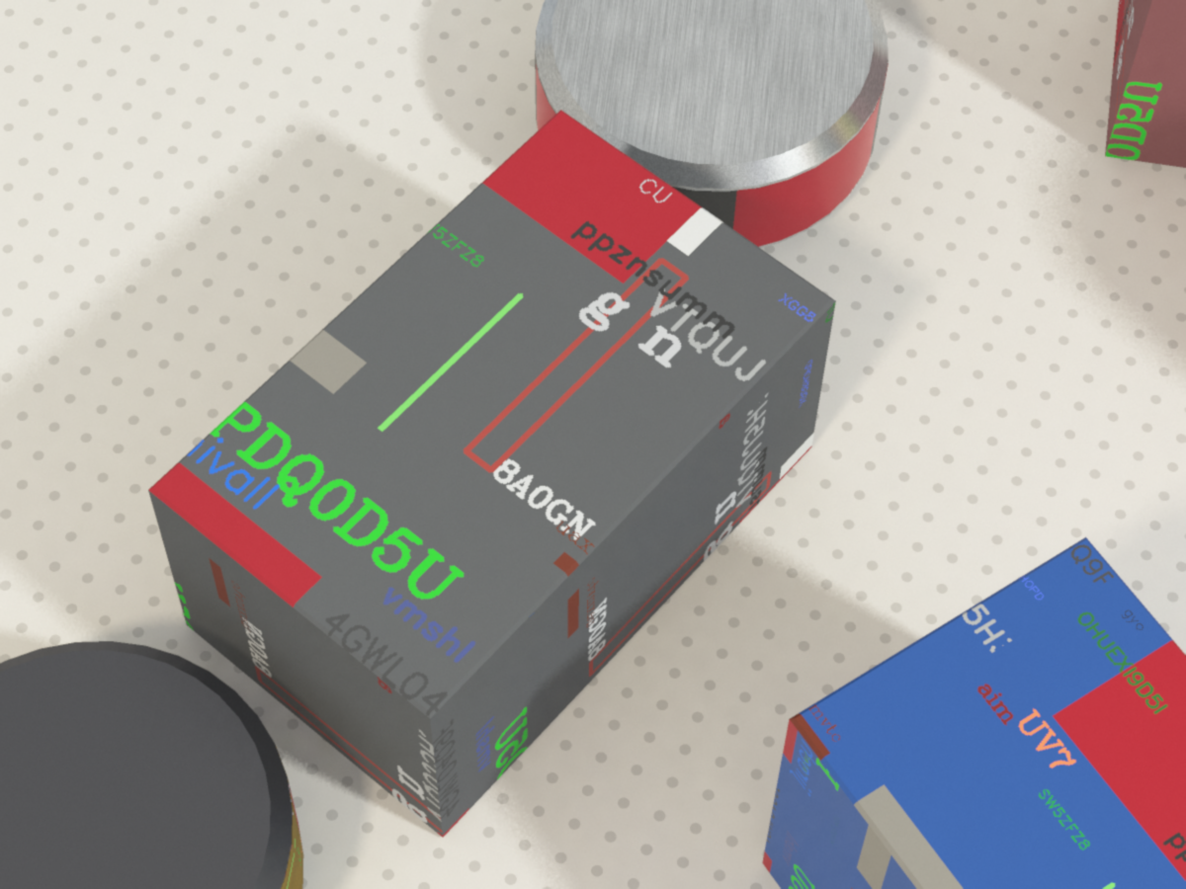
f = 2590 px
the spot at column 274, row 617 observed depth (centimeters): 52.6
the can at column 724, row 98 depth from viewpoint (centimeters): 61.1
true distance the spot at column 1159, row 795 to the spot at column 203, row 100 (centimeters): 30.7
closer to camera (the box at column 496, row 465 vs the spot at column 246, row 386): box at column 496, row 465
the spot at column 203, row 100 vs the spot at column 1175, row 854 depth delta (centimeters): 17.9
